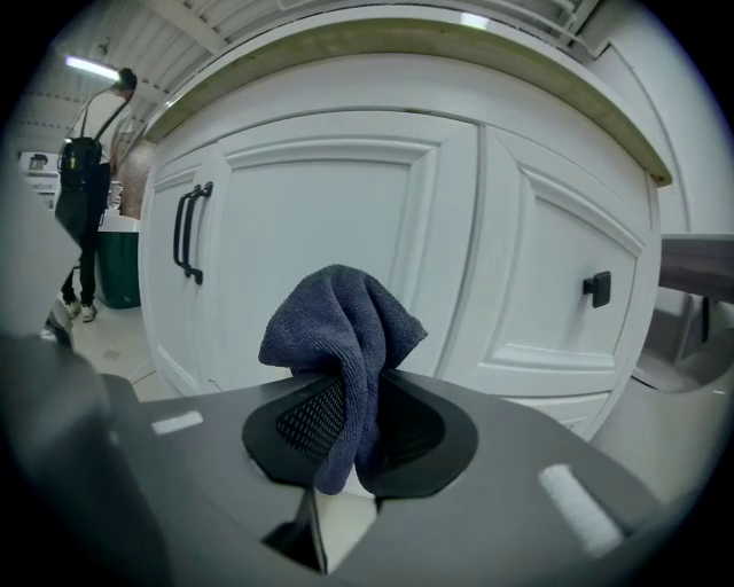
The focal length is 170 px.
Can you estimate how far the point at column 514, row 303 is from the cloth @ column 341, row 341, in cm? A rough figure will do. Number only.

13

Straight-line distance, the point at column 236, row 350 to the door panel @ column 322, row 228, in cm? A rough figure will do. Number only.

17

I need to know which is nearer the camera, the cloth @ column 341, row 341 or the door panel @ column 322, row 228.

cloth

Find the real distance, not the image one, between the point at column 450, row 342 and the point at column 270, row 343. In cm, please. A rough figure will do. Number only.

12

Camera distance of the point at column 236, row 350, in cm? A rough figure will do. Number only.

17

